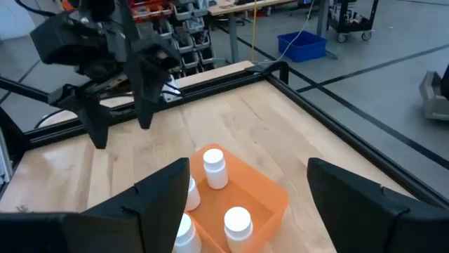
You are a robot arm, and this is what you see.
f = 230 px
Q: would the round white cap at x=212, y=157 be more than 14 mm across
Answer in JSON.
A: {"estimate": true}
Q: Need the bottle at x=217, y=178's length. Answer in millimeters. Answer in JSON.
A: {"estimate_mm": 77}
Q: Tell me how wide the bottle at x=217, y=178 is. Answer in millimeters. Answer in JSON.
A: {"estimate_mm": 36}
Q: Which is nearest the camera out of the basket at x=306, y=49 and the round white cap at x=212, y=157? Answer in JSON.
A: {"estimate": "round white cap"}
